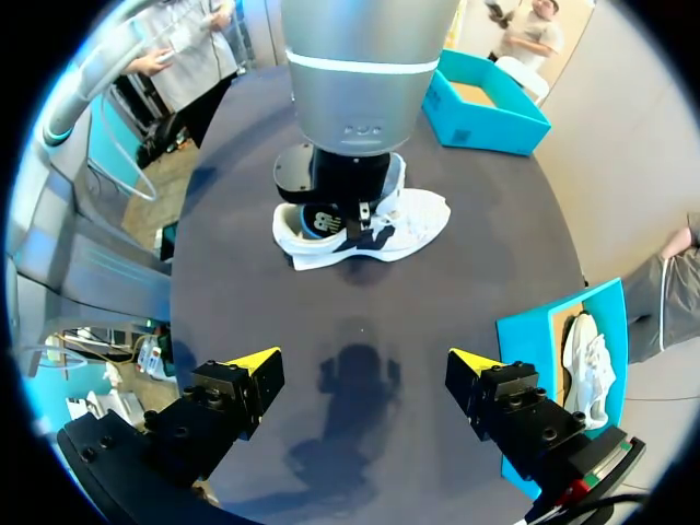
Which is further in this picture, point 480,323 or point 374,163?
point 480,323

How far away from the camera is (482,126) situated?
0.40m

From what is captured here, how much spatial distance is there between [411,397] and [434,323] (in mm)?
132

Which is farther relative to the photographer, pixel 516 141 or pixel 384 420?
pixel 516 141

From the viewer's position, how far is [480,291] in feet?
1.26

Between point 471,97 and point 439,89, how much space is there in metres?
0.28

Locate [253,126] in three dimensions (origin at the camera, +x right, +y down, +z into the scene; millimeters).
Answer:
(-306, -389, 485)

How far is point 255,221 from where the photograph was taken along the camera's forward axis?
16.02 inches

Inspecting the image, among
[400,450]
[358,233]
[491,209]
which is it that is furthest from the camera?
[491,209]

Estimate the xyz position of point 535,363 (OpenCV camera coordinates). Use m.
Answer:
(0.254, 0.142, 0.254)

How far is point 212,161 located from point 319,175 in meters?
0.48

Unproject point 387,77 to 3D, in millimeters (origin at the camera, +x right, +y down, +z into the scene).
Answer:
(11, -99, 88)

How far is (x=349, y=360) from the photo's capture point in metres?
0.35

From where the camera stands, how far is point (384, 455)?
0.990 ft

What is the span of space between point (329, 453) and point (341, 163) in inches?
16.78

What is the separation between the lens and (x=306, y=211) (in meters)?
0.30

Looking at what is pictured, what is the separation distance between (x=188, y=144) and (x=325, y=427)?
2.39 meters

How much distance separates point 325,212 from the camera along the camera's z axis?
32.1 centimetres

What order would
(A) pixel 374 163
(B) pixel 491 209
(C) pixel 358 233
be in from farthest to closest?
(B) pixel 491 209
(C) pixel 358 233
(A) pixel 374 163

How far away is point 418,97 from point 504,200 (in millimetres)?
439

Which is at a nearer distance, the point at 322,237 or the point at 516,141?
the point at 322,237

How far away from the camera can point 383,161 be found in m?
0.18

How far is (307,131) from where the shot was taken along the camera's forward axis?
13.8 cm
